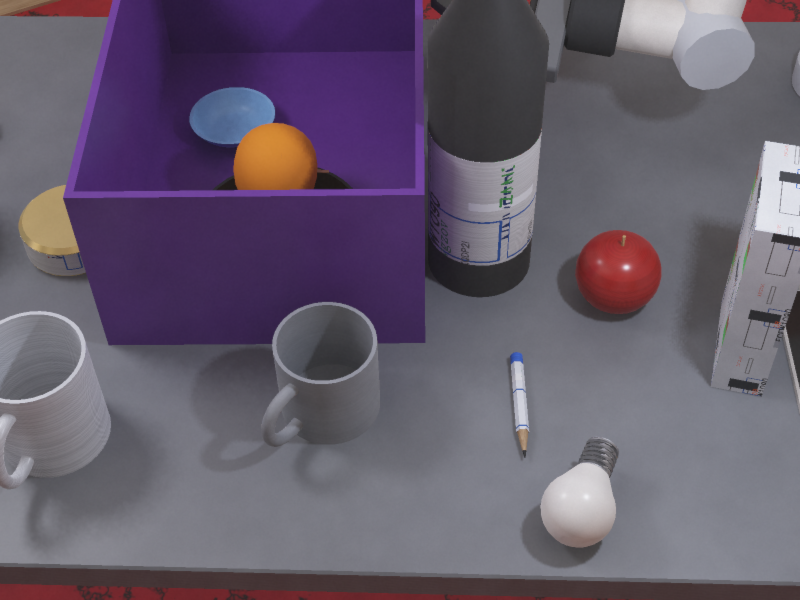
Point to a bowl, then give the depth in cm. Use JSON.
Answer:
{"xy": [230, 115], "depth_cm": 121.0}

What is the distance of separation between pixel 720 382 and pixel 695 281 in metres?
0.11

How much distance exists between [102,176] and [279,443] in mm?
257

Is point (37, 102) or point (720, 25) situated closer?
point (720, 25)

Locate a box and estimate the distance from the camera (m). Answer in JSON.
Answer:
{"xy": [761, 275], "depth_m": 0.894}

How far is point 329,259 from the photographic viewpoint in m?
0.96

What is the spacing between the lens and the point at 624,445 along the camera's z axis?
96.6cm

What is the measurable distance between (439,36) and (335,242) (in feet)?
0.55

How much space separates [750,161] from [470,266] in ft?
1.02

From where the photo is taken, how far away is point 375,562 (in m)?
0.91

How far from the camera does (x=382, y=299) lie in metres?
0.99

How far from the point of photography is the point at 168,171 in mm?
1167

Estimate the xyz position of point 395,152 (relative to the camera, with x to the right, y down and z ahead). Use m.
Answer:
(-0.004, -0.137, 1.178)

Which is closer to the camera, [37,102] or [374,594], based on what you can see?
[37,102]

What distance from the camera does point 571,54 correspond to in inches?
50.06

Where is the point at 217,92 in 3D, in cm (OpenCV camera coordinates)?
(-17.4, -19.8, 120.8)

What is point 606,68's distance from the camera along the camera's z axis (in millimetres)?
1256

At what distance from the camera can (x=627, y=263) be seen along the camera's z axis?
3.298 ft
